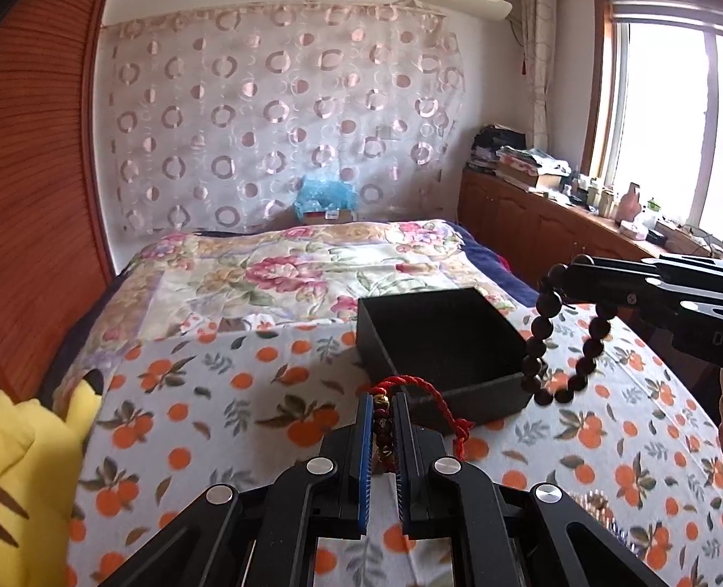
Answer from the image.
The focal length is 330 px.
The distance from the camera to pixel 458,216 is 2.3m.
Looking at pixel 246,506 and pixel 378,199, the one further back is pixel 378,199.
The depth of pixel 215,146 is 1.7m.
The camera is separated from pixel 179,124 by 1.5m.
